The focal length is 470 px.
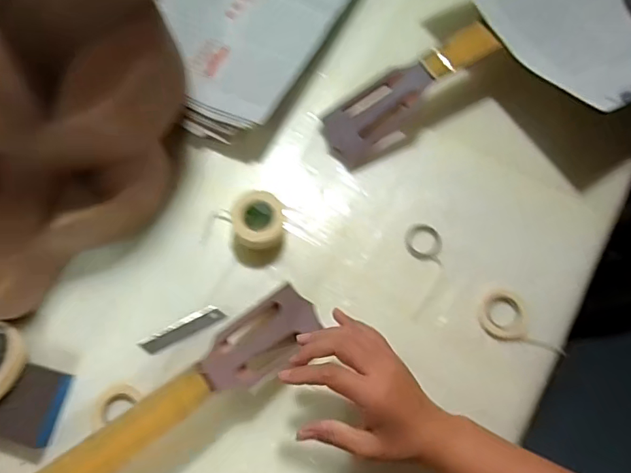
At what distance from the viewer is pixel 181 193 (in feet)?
1.703

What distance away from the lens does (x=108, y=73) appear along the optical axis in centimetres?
38.4

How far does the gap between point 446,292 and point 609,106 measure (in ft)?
0.766

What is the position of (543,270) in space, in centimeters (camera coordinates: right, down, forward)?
(23.9, 3.6, 52.0)

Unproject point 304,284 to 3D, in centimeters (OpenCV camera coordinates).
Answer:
(-1.2, 5.1, 49.8)

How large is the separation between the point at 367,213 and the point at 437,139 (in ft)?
0.397

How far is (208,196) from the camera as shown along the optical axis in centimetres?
52.1

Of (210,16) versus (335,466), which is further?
(210,16)

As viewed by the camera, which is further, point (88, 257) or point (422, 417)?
point (88, 257)

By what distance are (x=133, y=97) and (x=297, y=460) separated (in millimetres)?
365

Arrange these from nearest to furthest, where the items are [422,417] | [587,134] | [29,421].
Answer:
[422,417] → [29,421] → [587,134]

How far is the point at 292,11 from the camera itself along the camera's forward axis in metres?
0.559

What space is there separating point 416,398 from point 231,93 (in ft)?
1.193

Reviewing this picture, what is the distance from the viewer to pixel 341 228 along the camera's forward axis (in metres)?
0.517

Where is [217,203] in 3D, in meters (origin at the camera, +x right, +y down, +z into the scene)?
(-0.109, -0.037, 0.519)

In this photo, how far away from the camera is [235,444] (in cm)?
45.1

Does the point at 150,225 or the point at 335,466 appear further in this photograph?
the point at 150,225

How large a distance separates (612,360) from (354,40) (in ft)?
3.191

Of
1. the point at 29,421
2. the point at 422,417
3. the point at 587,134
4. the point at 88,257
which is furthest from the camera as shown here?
the point at 587,134

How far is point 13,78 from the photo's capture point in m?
0.333

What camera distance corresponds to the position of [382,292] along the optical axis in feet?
1.639

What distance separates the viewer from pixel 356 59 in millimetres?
586

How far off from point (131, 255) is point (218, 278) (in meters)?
0.097
